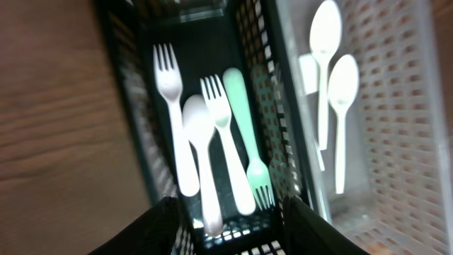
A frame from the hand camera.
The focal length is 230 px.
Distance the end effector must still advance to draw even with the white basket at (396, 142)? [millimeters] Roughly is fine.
145
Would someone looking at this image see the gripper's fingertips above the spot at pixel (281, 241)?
Yes.
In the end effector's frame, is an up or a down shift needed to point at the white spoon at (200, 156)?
down
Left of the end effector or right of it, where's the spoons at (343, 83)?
right
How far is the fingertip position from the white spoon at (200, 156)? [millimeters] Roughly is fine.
158
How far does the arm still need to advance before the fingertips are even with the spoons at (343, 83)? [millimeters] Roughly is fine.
199
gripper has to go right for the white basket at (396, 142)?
Yes.
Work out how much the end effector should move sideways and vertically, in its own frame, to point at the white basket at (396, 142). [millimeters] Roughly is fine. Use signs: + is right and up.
[184, -50]
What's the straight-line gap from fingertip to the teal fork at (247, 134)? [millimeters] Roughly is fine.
162
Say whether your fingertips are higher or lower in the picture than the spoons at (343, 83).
Lower.
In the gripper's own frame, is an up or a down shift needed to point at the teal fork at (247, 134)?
down
